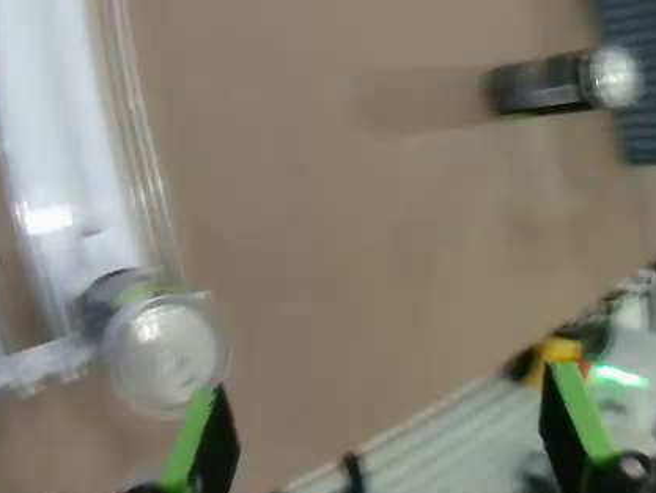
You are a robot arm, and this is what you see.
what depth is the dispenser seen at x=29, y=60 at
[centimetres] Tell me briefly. Somewhere near 31.2 centimeters.
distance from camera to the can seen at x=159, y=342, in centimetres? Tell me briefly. 23.3 centimeters or so.
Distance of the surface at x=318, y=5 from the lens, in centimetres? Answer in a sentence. It's roughly 43.1 centimeters from the lens.
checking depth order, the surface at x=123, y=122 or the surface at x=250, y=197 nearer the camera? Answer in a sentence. The surface at x=123, y=122 is in front.
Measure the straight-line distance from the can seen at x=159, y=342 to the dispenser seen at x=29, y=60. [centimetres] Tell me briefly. Close to 20.9 centimeters.
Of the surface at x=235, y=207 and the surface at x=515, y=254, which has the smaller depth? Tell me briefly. The surface at x=235, y=207, it seems.
